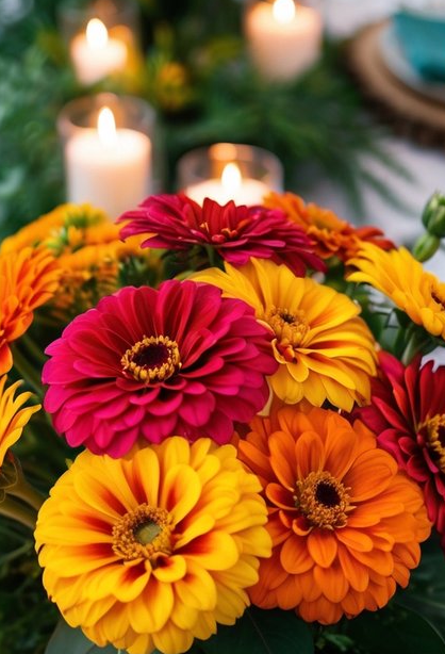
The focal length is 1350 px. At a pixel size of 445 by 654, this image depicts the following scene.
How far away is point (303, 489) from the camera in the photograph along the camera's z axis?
0.61 m

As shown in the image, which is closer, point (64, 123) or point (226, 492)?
point (226, 492)

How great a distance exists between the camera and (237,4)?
5.00 feet

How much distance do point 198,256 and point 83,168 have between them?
0.46 m

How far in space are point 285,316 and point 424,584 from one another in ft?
0.59

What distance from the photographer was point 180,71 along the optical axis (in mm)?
1352

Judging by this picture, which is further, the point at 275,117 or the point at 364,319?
the point at 275,117

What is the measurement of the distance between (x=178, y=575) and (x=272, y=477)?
0.27 feet

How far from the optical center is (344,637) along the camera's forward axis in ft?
2.16

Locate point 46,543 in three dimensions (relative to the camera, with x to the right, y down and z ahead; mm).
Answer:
(-75, 92, 572)

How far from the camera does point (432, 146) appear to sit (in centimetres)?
142

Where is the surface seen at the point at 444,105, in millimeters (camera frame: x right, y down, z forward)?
(233, -232, 1424)

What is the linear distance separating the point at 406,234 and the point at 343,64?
1.09 feet

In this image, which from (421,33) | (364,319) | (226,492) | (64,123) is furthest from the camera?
(421,33)

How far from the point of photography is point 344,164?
1310 mm

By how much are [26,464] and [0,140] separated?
2.10 ft

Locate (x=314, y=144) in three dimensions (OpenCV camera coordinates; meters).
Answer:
(0.09, -0.18, 1.31)

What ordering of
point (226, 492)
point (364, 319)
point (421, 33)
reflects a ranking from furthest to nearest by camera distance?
point (421, 33) → point (364, 319) → point (226, 492)

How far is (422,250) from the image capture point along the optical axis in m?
0.76

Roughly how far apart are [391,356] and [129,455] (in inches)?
6.2

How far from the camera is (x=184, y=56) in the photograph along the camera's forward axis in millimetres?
1440

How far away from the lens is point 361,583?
0.59 meters
